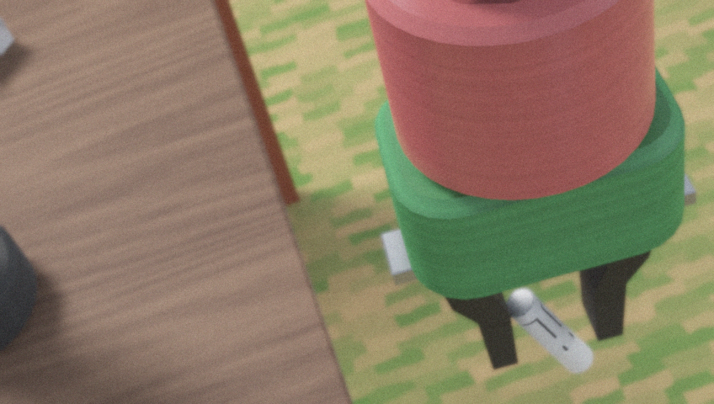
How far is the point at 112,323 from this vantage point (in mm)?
631

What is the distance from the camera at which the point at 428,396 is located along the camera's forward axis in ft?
4.688

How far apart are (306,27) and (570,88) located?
1.569 meters

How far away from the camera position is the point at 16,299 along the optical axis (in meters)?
0.623

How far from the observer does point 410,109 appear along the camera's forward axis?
11.45 inches

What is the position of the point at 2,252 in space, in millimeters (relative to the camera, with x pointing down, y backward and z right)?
(27, -626, -190)

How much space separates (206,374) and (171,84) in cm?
20.5

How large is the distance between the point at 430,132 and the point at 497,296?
0.297ft

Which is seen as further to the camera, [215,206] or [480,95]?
[215,206]

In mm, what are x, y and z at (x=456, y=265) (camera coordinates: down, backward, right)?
(17, -318, 27)

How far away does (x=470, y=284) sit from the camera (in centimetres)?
32.4

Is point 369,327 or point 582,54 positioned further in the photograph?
point 369,327

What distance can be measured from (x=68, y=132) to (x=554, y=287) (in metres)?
0.894

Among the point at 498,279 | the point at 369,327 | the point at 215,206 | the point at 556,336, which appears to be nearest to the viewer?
the point at 498,279

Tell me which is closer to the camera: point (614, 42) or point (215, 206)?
point (614, 42)

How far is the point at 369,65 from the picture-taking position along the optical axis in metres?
1.749

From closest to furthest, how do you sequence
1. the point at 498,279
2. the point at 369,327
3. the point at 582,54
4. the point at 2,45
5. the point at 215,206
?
1. the point at 582,54
2. the point at 498,279
3. the point at 215,206
4. the point at 2,45
5. the point at 369,327

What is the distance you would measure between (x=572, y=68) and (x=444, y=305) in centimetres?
124.3

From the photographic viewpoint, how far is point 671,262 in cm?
147.9

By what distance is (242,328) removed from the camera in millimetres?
616

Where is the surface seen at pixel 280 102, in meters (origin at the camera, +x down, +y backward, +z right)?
(-0.148, -1.736, -0.113)

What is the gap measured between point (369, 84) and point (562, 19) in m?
1.476

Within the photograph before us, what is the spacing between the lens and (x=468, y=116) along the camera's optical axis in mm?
278
